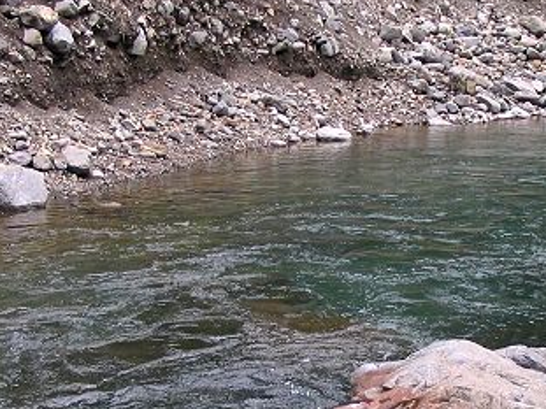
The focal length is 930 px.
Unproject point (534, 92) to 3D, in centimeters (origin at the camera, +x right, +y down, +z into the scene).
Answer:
(630, -270, 2225)

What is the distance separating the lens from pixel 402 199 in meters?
12.0

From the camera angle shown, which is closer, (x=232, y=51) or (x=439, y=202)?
(x=439, y=202)

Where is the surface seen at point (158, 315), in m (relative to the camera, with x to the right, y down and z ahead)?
(-0.92, 0.90, 7.54)

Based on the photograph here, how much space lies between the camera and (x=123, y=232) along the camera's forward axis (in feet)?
33.7

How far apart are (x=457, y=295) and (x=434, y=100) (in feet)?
43.1

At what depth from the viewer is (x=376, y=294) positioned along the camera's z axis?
807 centimetres

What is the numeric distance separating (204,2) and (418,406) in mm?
14505

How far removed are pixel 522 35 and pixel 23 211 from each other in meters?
17.0

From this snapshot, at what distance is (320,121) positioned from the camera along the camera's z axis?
709 inches

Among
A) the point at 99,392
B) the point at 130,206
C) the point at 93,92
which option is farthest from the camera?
the point at 93,92

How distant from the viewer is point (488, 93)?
845 inches

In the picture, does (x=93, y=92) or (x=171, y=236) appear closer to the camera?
(x=171, y=236)

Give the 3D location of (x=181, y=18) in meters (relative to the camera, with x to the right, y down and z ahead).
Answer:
(-1.73, -3.53, 17.90)

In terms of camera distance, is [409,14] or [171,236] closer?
[171,236]

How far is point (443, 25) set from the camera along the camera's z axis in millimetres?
23775

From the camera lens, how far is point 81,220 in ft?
35.7

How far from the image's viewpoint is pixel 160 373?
634cm

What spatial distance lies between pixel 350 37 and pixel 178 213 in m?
11.2

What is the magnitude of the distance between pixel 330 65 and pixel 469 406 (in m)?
15.7

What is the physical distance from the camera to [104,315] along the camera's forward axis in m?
7.53

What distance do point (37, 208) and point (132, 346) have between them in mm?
5212

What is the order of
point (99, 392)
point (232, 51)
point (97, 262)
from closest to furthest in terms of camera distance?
point (99, 392), point (97, 262), point (232, 51)
